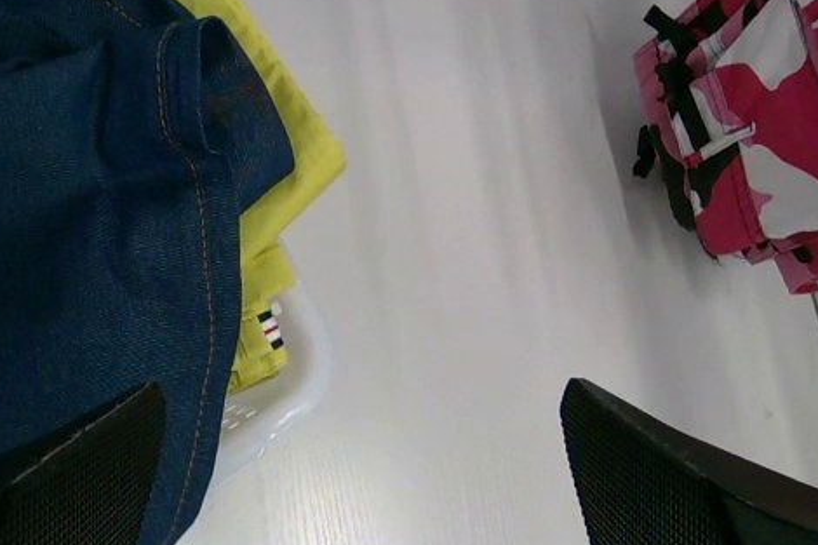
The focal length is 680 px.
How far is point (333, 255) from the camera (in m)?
0.478
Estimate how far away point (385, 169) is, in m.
0.514
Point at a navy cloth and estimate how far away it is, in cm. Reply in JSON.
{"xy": [39, 147], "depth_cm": 27.0}
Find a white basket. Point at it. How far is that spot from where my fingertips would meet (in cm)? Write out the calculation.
Where the fingertips would meet: pixel (359, 394), depth ≈ 14.9 cm
White basket: pixel (260, 413), depth ≈ 32.8 cm
Ahead = object depth − fingertip depth = 32.8 − 14.9 = 17.9 cm
Right of the fingertips ≈ -5.0 cm
Down from the fingertips ≈ 3.0 cm
Straight-line distance = √(ahead² + right² + down²) = √(17.9² + (-5.0)² + 3.0²) = 18.8 cm
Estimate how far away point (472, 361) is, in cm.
50.5
